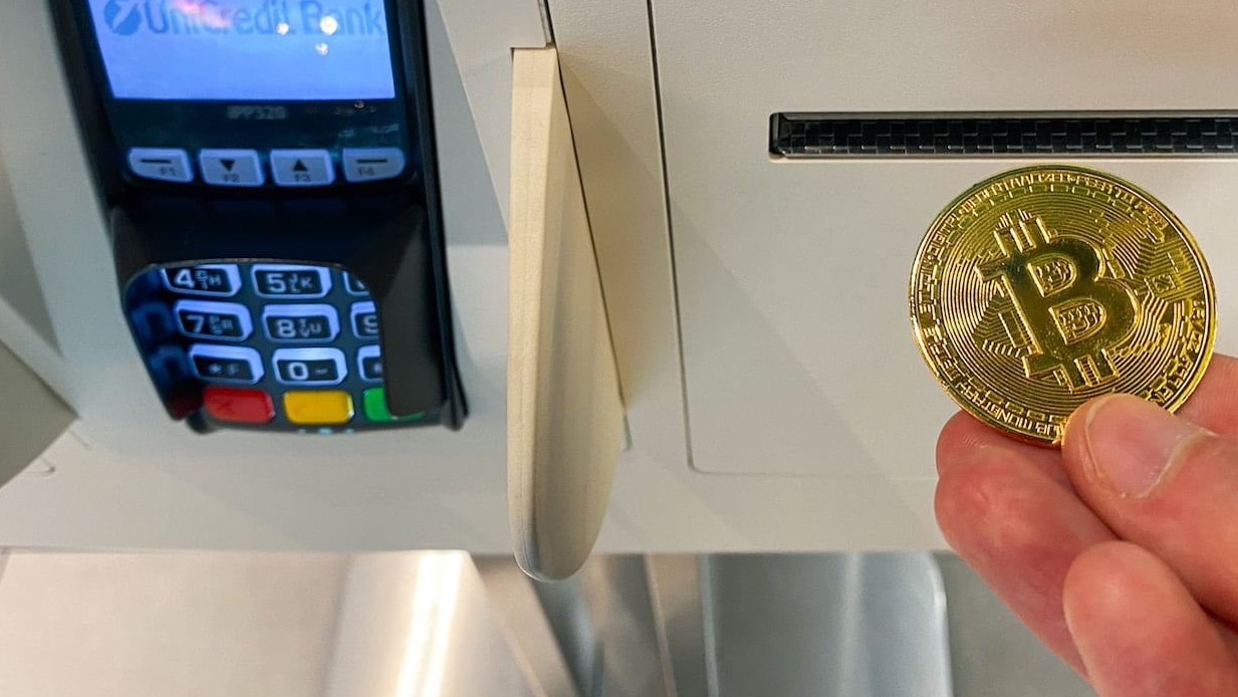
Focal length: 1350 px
Which is the more faraway one, the keypad located at [263, 343] or the spot at [1178, 502]? -> the keypad located at [263, 343]
What is the true 3D distance from the spot at [1119, 571] to the spot at [791, 271] (millimetres)? No need to be exact. -> 98 mm
Estimate how far from the lens the terminal screen is. Measure in millimetres. No need to be exact. -> 279 mm
Say whether the black slot grille is located less than 100 mm from the camera that shot this. Return a boolean. -> false
Do you think the card payment terminal or the beige plastic lever located at [555, 343] is closer to the camera? -> the beige plastic lever
the spot at [361, 150] vs the spot at [1119, 571], which is further away -> the spot at [361, 150]
So how far away from us is the spot at [791, 271] in this picture (millimetres)? No need to be exact. -> 283 mm
Compute the norm of the vector from the black slot grille located at [1089, 138] to the keypad located at [263, 343]. Measure in millimetres. No need to be exact. -> 192 mm
